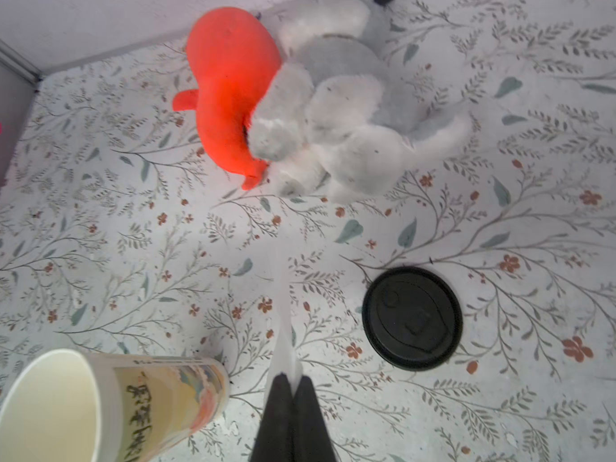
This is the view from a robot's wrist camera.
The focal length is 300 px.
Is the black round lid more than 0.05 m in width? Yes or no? yes
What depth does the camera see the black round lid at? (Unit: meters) 0.293 m
